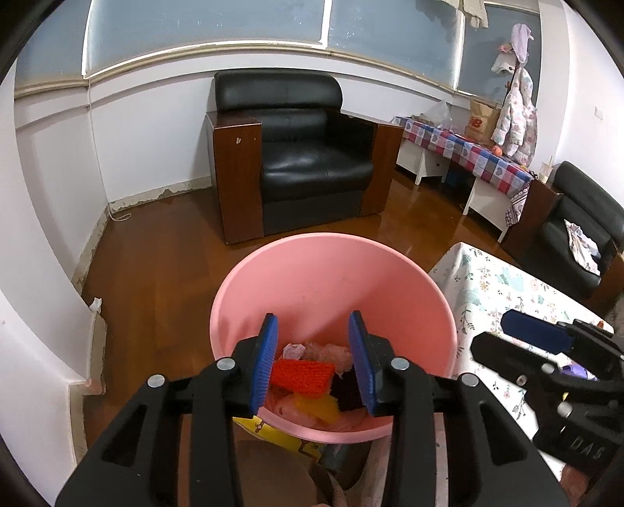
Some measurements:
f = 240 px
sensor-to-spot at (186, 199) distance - 137.5 centimetres
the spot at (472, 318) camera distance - 23.3 centimetres
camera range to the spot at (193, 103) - 111.2 centimetres
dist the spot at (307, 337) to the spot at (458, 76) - 281.6 centimetres
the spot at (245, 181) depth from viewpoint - 87.8 centimetres
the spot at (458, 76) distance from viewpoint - 161.8 centimetres
